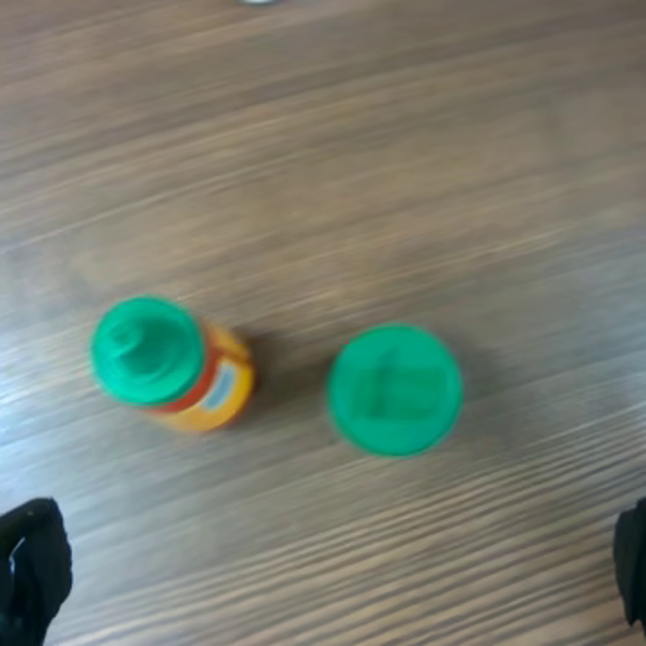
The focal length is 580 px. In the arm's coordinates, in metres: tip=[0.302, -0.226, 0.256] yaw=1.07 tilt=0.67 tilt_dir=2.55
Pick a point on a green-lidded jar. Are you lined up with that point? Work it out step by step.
Green-lidded jar: pixel (395, 384)
Going straight down, the gripper lands at: (314, 468)
Offset right in the image ≈ 0.038 m
Offset up in the image ≈ 0.043 m
Image right, in the arm's axes = (cos(yaw), sin(yaw)) = (cos(1.07), sin(1.07)) = (0.480, 0.877)
Image up, in the arm's axes = (-sin(yaw), cos(yaw)) = (-0.877, 0.480)
Move = offset right × image right + offset up × image up = 0.038 × (0.480, 0.877) + 0.043 × (-0.877, 0.480) = (-0.019, 0.054) m
New position = tip + move = (0.302, -0.226) + (-0.019, 0.054) = (0.283, -0.172) m
Distance to move = √((-0.019)² + 0.054²) = 0.057 m
Lined up (within 0.02 m)? 0.057 ≥ 0.02, so no
